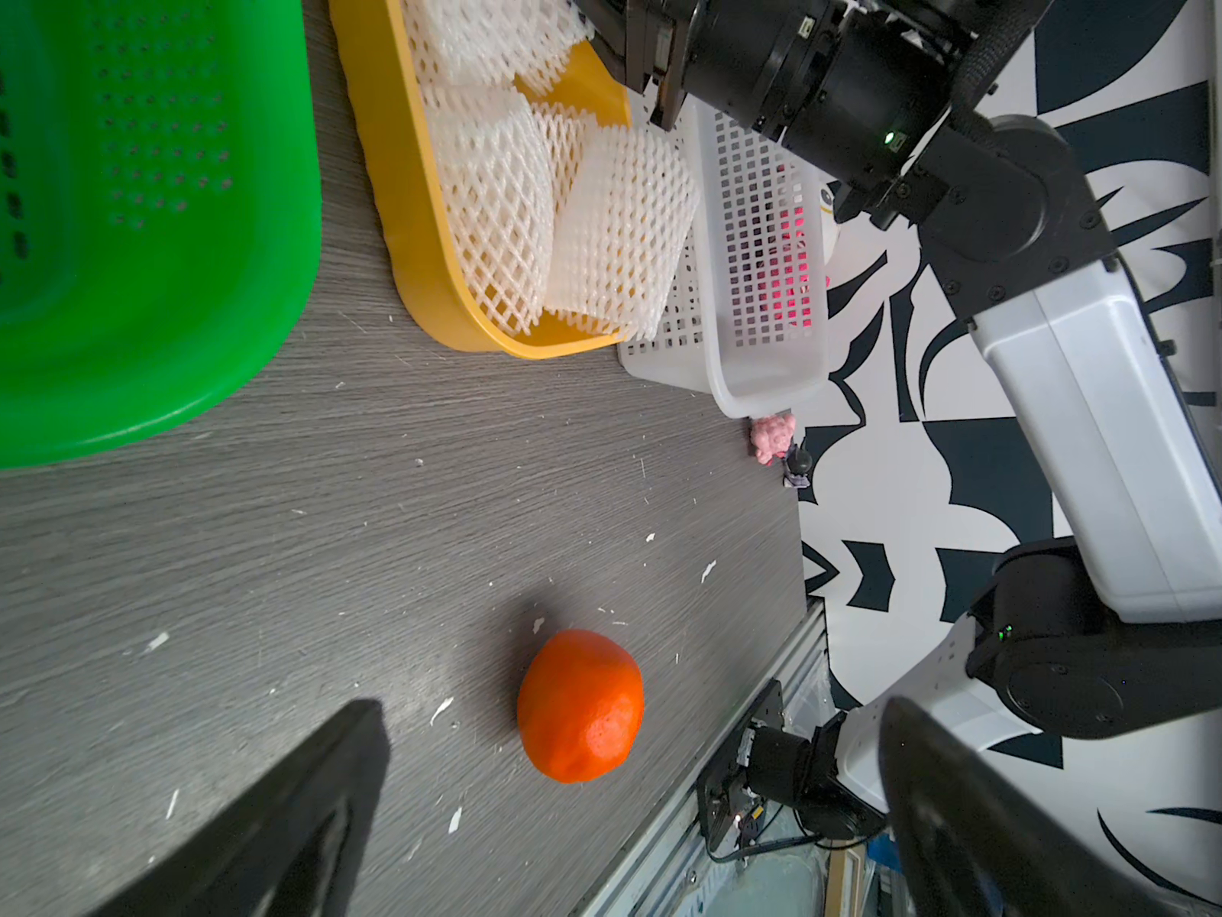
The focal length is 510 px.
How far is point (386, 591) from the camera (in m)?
0.256
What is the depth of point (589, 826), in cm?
37.0
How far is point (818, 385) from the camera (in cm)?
48.7
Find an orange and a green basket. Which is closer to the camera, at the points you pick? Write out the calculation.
Orange: at (583, 698), depth ≈ 28.1 cm
Green basket: at (98, 170), depth ≈ 16.9 cm
Depths: 16.9 < 28.1
Closer to the camera: green basket
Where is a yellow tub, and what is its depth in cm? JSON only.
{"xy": [384, 93], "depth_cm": 21.6}
